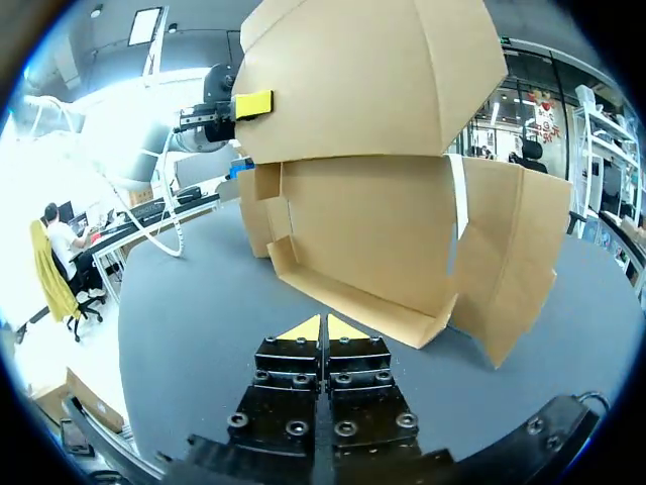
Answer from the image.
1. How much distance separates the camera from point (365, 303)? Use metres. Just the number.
0.203
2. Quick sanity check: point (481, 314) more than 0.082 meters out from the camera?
yes
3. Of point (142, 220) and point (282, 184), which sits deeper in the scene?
point (142, 220)
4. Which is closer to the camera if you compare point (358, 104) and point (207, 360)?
point (358, 104)
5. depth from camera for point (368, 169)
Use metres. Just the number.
0.159
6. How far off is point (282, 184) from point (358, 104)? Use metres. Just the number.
0.161
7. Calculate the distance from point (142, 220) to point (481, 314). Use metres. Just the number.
1.420
